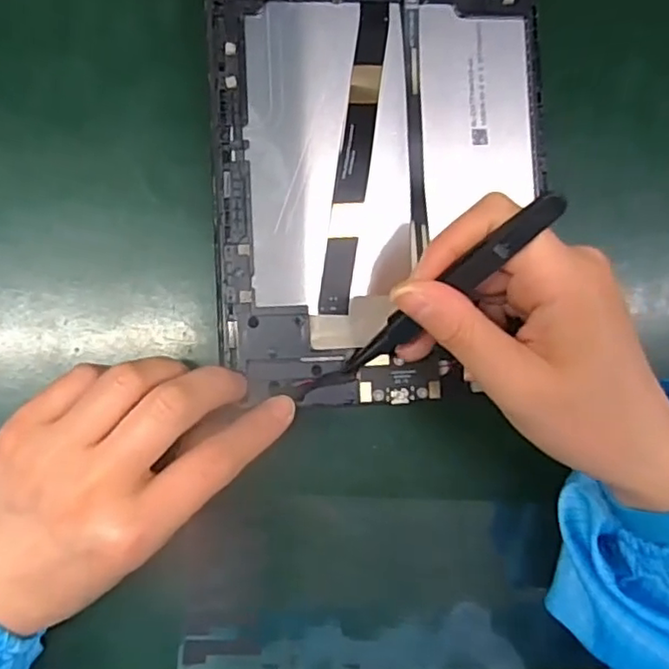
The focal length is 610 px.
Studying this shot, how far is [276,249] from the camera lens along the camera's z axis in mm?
272

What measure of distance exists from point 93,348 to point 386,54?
0.636ft

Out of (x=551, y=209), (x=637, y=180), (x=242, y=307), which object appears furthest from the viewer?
(x=637, y=180)

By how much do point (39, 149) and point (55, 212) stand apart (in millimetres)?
31

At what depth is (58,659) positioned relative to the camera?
0.280 m

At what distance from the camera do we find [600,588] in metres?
0.266

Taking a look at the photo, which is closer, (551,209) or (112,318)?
(551,209)

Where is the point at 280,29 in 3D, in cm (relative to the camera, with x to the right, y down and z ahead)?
(-2.5, -14.0, 27.5)

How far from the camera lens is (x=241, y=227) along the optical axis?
269 millimetres

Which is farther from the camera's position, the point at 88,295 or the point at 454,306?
the point at 88,295

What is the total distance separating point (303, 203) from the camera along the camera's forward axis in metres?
0.275

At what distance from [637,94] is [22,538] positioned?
1.182 ft

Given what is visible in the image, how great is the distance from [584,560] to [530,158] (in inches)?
7.12

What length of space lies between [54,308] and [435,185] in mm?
187

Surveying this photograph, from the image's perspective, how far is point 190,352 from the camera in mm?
291

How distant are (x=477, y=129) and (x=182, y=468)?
0.658 feet

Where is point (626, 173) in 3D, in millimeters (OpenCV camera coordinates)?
(152, -85, 329)

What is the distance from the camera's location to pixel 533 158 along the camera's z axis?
0.959ft

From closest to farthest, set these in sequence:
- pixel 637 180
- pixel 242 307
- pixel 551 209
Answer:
pixel 551 209
pixel 242 307
pixel 637 180

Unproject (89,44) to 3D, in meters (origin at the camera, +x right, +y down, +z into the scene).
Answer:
(-0.120, -0.141, 0.288)

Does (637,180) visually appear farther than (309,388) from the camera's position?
Yes

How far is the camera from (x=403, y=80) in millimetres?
283

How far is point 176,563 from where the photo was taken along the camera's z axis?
0.313m
